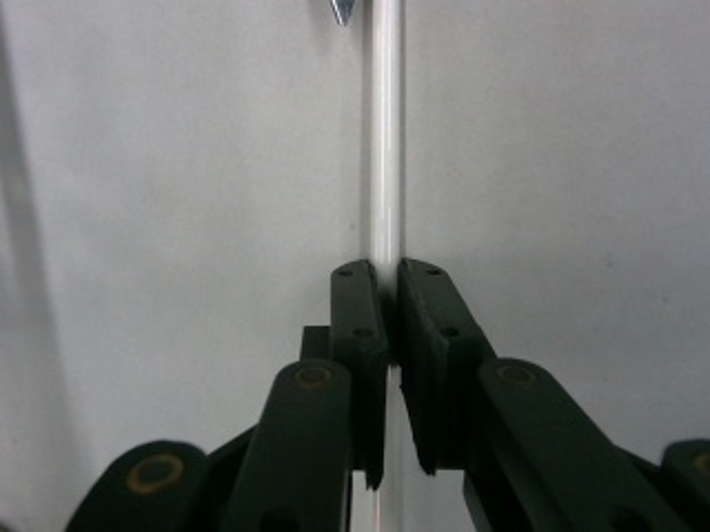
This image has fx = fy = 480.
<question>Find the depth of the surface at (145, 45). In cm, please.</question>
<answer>10.6 centimetres</answer>
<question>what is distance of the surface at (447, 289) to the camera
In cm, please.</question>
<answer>8.4 centimetres</answer>
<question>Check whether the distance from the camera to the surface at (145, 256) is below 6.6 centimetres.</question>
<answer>no</answer>
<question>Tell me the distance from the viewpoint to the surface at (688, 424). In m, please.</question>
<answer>0.109 metres</answer>
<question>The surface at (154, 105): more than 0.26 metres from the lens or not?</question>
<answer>no</answer>
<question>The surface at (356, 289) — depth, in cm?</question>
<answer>8.7 centimetres</answer>
